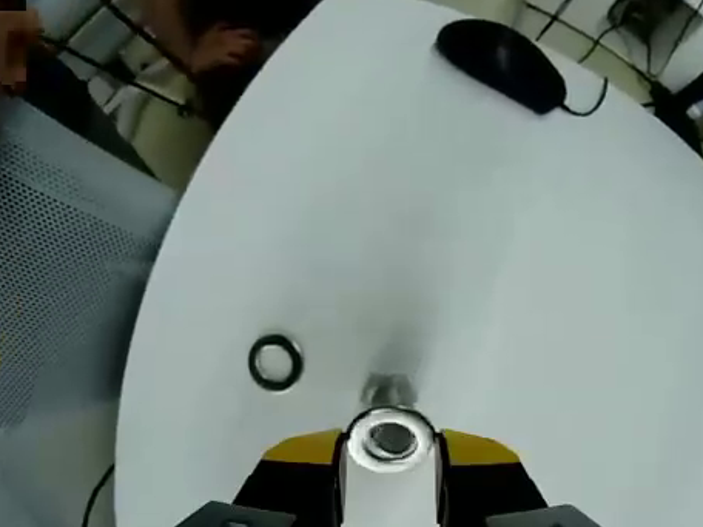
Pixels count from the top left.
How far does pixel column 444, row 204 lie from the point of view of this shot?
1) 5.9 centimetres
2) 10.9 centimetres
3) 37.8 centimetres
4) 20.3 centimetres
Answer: 4
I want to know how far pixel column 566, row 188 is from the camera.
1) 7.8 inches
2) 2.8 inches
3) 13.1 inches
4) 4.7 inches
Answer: 1
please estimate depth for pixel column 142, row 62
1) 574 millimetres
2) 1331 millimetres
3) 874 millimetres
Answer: 2
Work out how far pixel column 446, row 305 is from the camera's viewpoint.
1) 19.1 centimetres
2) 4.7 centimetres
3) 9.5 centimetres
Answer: 1
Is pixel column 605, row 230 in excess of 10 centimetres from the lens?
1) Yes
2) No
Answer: 1
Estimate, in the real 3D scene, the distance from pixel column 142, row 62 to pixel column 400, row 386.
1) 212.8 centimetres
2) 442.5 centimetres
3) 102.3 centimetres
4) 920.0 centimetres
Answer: 1
